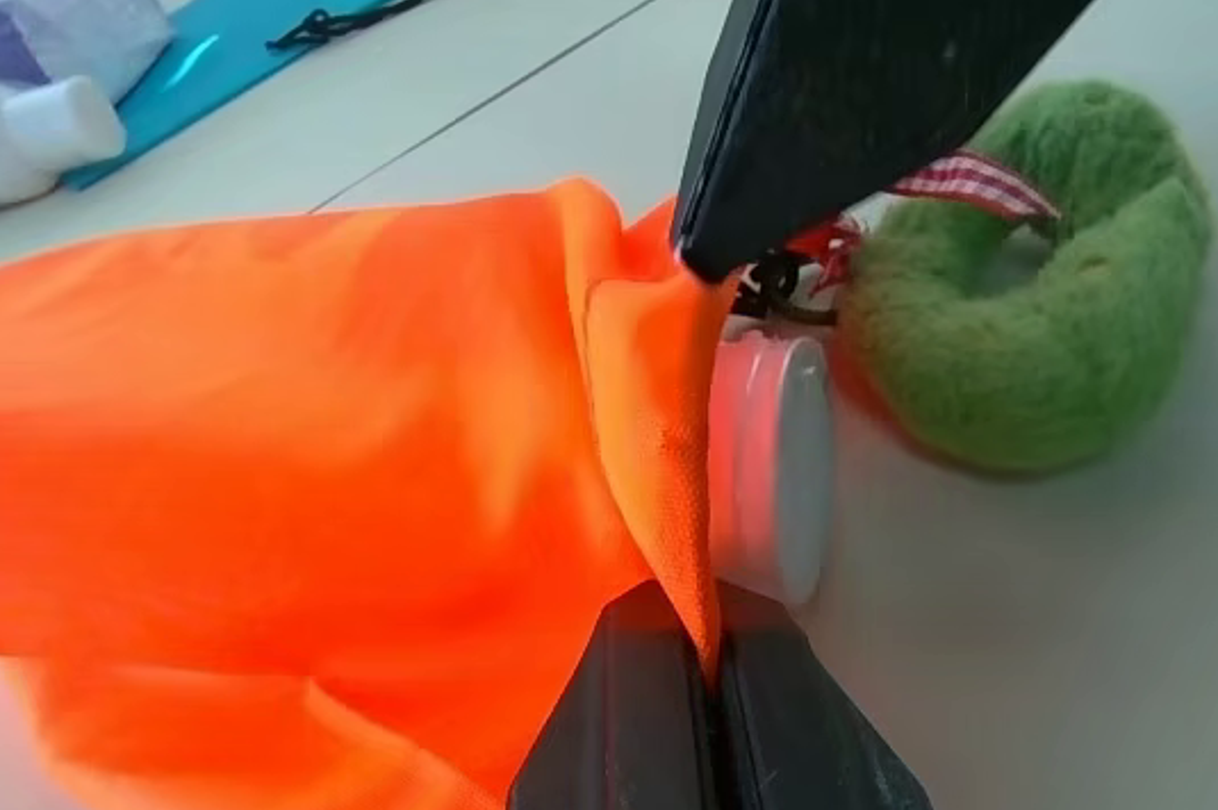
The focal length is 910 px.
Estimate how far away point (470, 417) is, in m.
0.129
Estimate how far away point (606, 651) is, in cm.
7.6
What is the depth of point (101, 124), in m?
0.325
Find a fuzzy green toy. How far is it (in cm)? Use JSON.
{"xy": [1034, 376], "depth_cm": 12.9}
